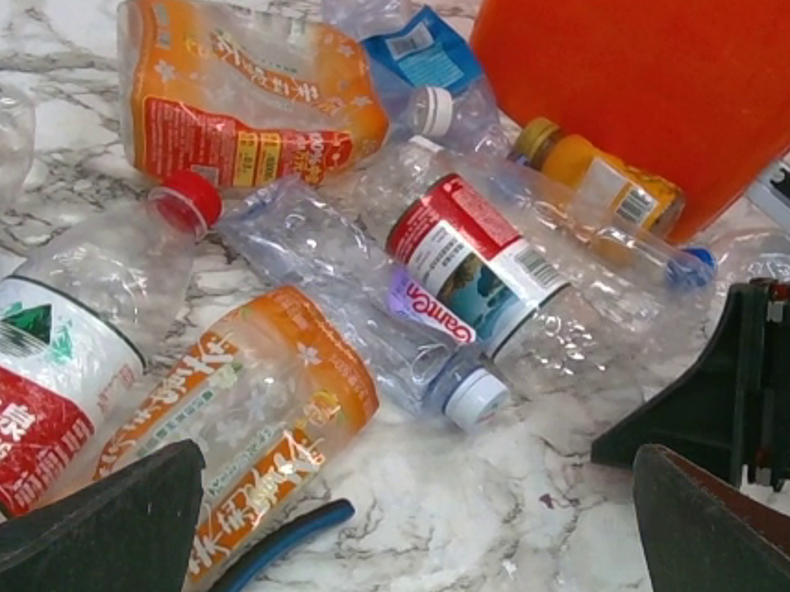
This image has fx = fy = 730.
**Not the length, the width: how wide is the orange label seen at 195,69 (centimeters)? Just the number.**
13.9

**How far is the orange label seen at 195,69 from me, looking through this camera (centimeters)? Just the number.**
37.8

